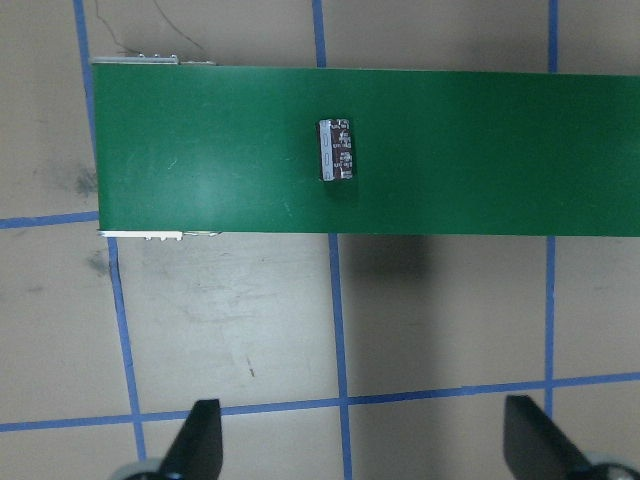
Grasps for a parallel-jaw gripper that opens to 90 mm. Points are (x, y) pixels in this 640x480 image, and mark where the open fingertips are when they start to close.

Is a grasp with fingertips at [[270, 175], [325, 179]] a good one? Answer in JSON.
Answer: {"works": false, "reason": "finger_hits_object"}

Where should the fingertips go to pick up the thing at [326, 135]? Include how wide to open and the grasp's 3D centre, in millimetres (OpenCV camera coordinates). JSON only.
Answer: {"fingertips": [[308, 151], [360, 149]], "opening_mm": 48, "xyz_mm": [9, -81, 424]}

